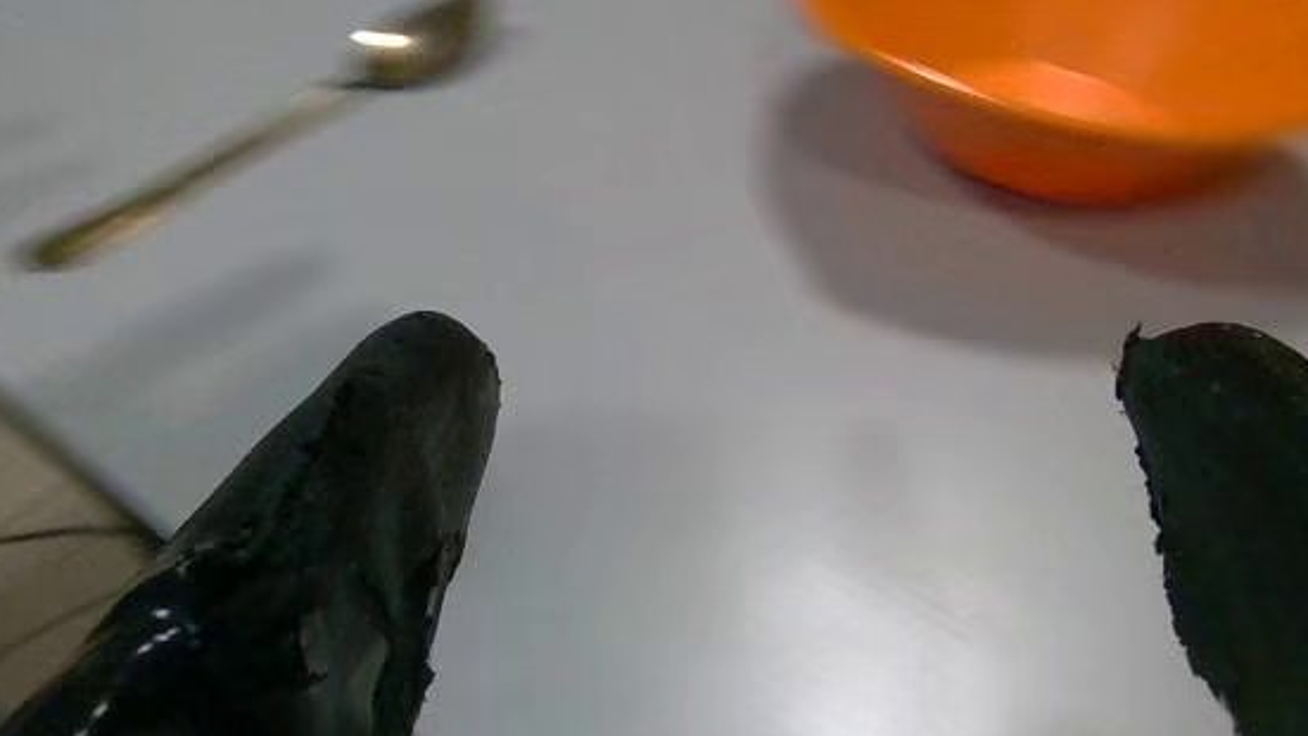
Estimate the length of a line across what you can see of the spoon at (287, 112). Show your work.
Real size ≈ 19.4 cm
Endpoints: (23, 250), (486, 9)
Size in pixels = √((486 - 23)² + (250 - 9)²) = 522 px
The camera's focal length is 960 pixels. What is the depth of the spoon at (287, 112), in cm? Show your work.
Depth = focal length · real size / size in pixels = 960 · 19.4 / 522 = 35.7 cm
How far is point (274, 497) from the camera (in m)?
0.07
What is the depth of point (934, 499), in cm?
23.1
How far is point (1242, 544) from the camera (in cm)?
7.9
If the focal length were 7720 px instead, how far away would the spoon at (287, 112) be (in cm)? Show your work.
Depth = focal length · real size / size in pixels = 7720 · 19.4 / 522 = 286.9 cm
